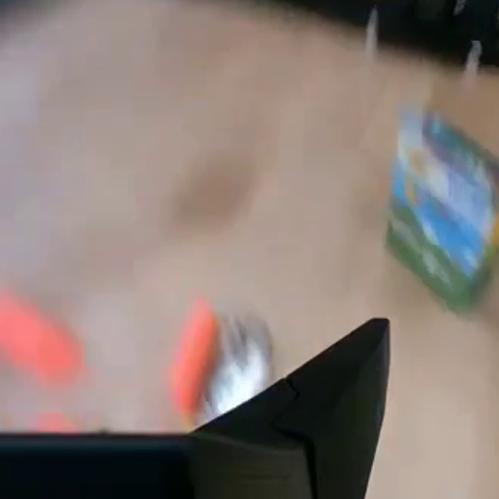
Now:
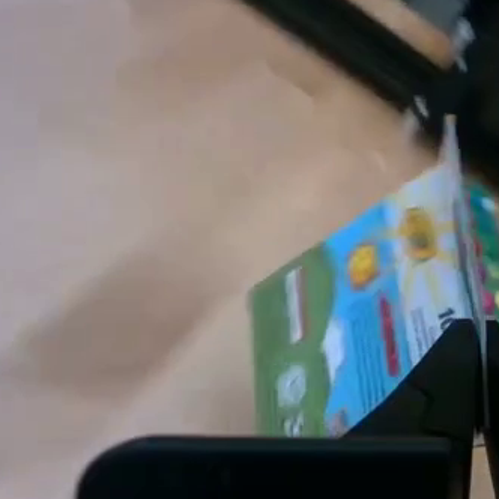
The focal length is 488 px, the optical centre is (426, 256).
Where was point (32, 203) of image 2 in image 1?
[135, 162]
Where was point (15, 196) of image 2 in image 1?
[125, 161]
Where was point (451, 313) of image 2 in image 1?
moved
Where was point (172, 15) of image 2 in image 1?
[176, 37]
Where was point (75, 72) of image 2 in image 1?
[131, 90]
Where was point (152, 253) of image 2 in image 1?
[212, 169]
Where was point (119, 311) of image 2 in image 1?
[203, 201]
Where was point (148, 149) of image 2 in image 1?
[189, 118]
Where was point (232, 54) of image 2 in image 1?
[224, 47]
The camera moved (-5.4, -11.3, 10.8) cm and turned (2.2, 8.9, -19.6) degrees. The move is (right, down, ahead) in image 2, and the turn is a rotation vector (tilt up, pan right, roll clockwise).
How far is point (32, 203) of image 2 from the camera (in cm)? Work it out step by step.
Match in image 1: (135, 162)
Lens distortion: too large to triangulate
Depth ~ 22.7 cm
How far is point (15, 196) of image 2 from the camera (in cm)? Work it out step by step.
Match in image 1: (125, 161)
Lens distortion: too large to triangulate
Depth ~ 22.5 cm
